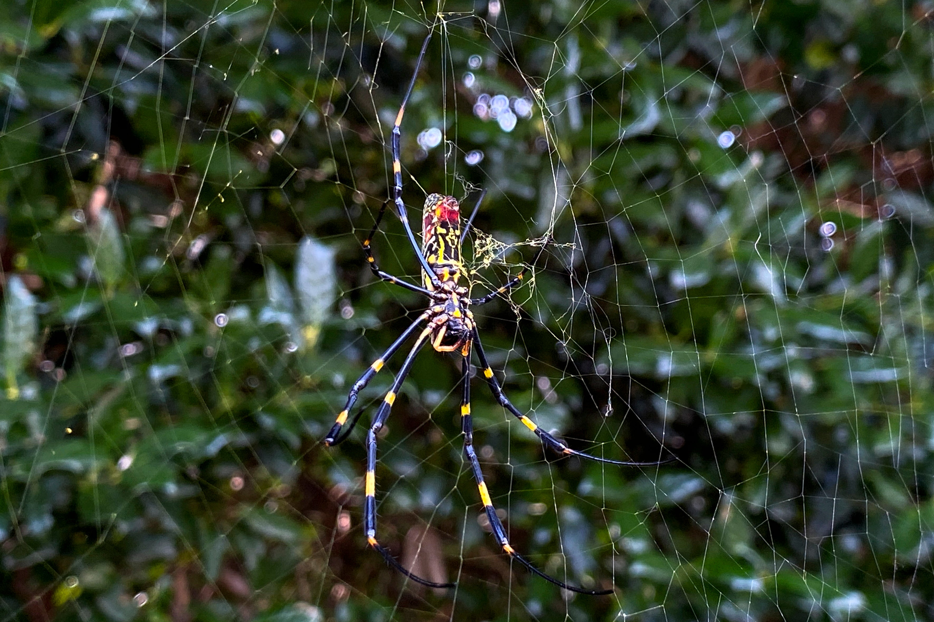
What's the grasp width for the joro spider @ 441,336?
6 cm

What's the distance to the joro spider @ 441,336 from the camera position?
13 cm

